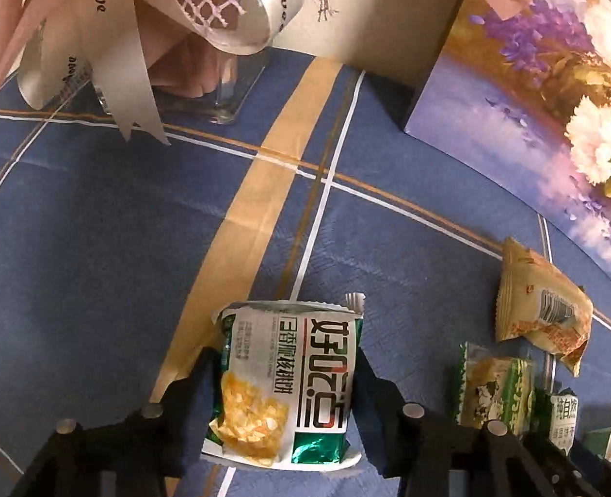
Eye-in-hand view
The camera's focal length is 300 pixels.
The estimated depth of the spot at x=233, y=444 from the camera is 8.4 centimetres.
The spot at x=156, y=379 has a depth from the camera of 10.8 centimetres.
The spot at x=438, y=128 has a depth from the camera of 19.4 centimetres.
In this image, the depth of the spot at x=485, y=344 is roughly 14.5 centimetres.
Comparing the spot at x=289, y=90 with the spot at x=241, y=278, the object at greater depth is the spot at x=289, y=90.
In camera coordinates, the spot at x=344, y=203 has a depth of 16.6 centimetres.
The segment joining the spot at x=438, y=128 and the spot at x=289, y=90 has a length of 11.5 centimetres.
